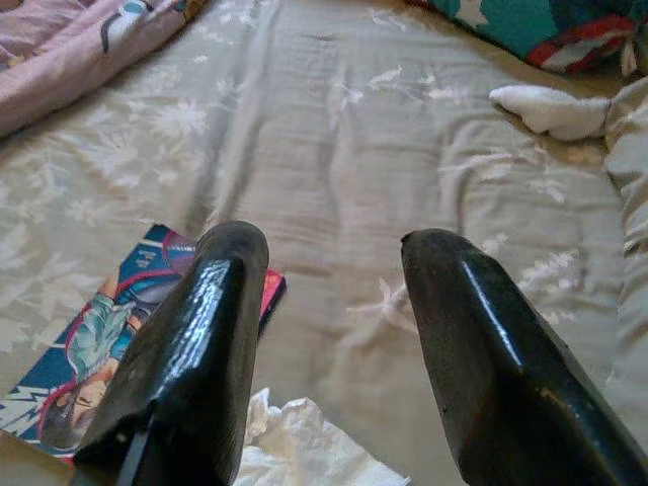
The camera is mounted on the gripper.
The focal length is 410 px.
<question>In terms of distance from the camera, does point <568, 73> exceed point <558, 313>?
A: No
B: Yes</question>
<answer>B</answer>
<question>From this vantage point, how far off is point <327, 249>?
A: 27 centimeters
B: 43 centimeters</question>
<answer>B</answer>
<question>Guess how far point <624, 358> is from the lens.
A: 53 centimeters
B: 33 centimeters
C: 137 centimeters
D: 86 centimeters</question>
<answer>B</answer>
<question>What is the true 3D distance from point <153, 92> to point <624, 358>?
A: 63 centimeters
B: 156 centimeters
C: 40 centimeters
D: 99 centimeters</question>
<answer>A</answer>
